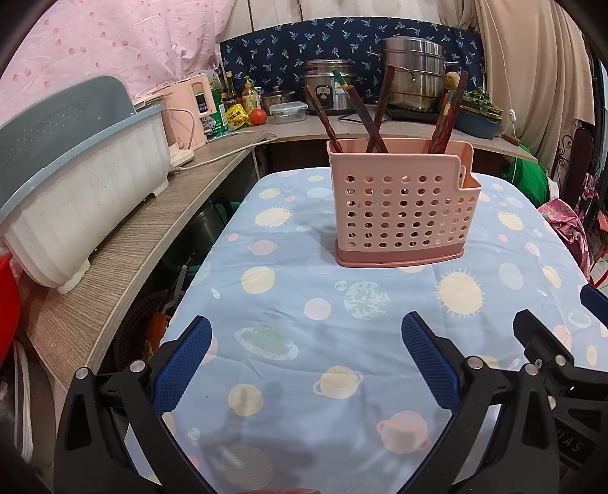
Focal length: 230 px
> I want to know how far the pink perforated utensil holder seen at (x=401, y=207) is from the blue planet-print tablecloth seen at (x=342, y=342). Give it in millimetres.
153mm
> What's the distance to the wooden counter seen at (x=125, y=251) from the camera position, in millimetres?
274mm
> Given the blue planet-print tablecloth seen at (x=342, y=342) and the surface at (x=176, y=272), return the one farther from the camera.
the surface at (x=176, y=272)
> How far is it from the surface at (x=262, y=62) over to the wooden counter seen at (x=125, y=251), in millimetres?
1212mm
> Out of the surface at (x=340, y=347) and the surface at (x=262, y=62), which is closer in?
the surface at (x=340, y=347)
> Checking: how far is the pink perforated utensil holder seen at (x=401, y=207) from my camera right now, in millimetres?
231mm
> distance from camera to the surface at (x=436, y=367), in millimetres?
67mm
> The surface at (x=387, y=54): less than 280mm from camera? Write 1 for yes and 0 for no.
0
